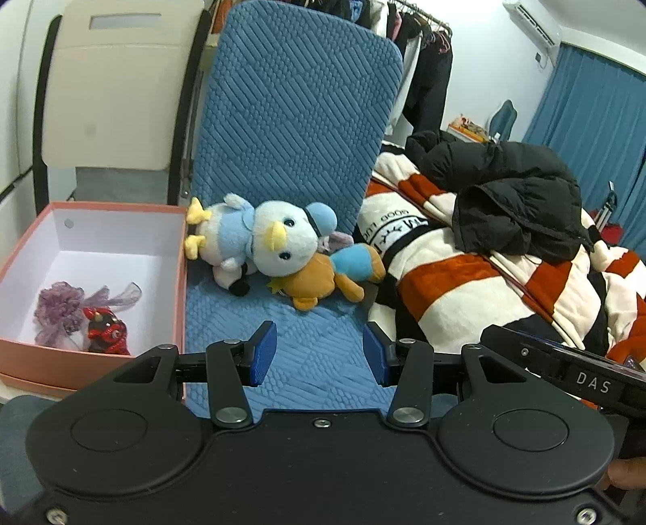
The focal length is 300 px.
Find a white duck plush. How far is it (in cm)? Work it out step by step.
Pixel: (274, 238)
Edge pixels: (185, 239), (314, 252)
Span in pixels = √((314 - 185)² + (252 - 239)²) = 130 px
Real span ≈ 23.1 cm
Depth = focal length · real span / span in pixels = 300 · 23.1 / 130 = 53.3 cm
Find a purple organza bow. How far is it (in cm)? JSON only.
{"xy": [61, 303], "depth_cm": 37.3}
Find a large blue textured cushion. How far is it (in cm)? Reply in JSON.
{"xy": [301, 90], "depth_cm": 50.7}
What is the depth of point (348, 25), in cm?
45.4
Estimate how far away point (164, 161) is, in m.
0.52
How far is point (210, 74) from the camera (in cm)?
44.9
